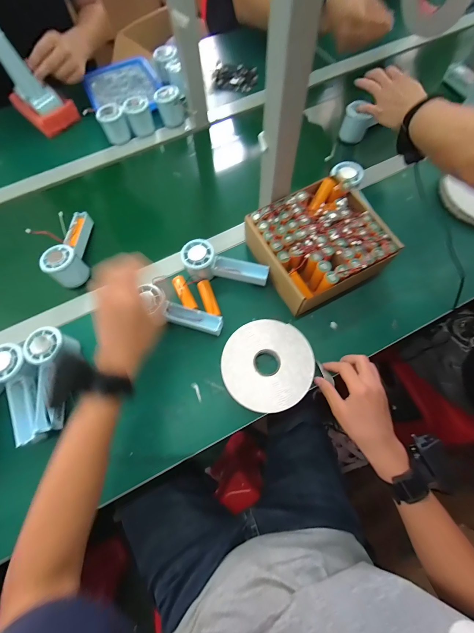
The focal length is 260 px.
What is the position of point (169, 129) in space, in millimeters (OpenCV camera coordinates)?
(-166, -461, 651)

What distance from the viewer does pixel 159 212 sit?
1.053 metres

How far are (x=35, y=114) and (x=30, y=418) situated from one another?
0.682 meters

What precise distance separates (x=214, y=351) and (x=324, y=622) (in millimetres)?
345

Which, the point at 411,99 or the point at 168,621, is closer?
the point at 168,621

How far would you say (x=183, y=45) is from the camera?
50.4 cm

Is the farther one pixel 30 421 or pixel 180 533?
pixel 180 533

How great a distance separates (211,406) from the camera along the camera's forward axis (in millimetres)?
418

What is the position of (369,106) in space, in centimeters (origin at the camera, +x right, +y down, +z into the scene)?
(26.1, -41.3, 51.9)

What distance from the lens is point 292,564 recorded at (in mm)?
361

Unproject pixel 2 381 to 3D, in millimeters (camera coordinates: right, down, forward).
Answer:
(-347, 96, 390)

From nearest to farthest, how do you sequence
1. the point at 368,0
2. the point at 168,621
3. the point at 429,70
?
the point at 168,621
the point at 368,0
the point at 429,70

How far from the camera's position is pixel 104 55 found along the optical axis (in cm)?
144.7

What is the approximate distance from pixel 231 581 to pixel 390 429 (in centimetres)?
30.1

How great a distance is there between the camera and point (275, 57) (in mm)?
291

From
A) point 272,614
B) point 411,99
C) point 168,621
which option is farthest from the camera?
point 411,99

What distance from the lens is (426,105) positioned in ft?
1.347

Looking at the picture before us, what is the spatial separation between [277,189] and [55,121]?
594 millimetres

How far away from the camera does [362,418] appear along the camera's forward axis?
35.6cm

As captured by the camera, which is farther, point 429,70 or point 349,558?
point 429,70

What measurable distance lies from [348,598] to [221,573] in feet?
0.563

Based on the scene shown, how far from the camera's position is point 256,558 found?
37.4 centimetres

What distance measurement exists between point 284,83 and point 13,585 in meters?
0.579
